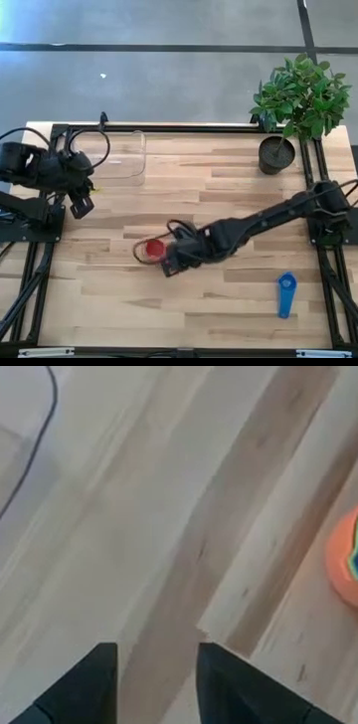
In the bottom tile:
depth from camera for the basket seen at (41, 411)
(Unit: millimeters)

The distance from the camera to the basket seen at (41, 411) is 370 millimeters.

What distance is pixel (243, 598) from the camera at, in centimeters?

Pixel (243, 598) has a depth from the camera of 35.8 centimeters.

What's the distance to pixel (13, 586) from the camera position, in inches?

The distance between the lens and pixel (13, 586) is 13.2 inches.

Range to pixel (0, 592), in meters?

Pixel (0, 592) appears at a camera distance of 0.334 meters.

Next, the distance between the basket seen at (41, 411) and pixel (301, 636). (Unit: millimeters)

Going straight from the basket seen at (41, 411) to pixel (301, 636) covers 255 millimeters.

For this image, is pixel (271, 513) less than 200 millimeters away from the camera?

no

